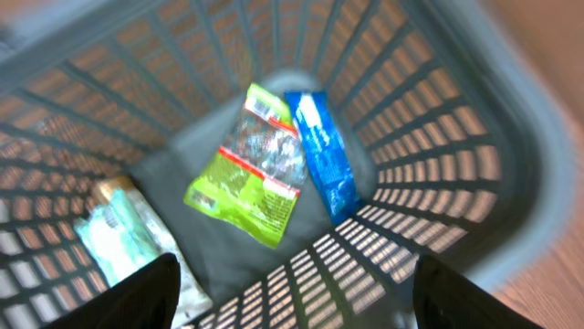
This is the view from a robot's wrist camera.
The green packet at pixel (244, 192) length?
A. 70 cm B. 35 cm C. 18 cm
C
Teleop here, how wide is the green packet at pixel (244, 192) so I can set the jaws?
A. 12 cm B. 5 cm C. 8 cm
A
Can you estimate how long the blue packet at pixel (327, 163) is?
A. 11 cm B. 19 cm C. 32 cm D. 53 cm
B
